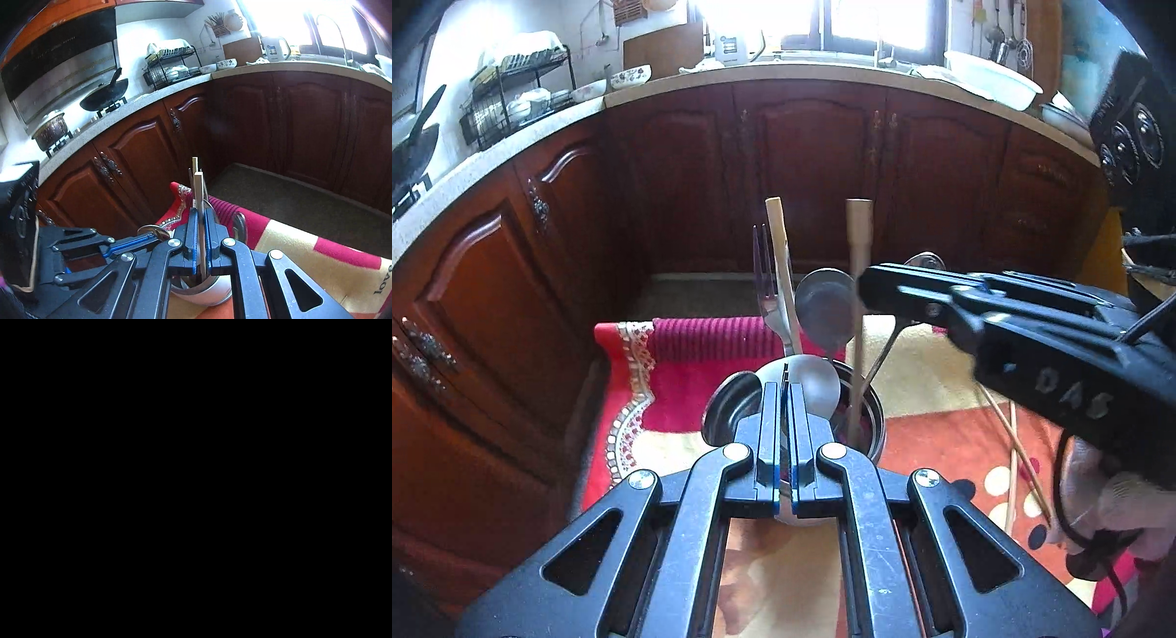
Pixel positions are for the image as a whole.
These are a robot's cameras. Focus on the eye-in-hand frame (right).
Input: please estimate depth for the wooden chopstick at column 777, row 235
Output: 15.7 cm
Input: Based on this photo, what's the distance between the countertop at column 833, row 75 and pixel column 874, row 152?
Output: 25.4 cm
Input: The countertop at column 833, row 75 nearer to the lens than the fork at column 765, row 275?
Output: No
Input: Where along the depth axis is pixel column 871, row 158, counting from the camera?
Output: 74.1 cm
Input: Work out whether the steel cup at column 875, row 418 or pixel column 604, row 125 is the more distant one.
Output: Pixel column 604, row 125
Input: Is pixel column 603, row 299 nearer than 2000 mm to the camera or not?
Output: Yes
